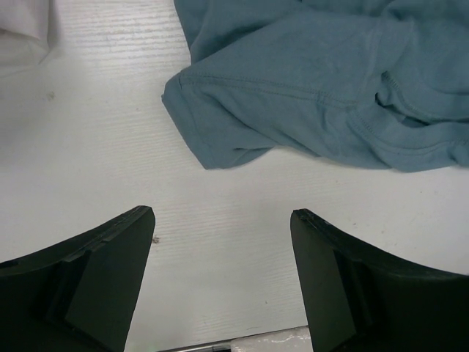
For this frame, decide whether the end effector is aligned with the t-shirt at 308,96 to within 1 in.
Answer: no
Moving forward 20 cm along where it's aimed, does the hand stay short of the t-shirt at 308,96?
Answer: no
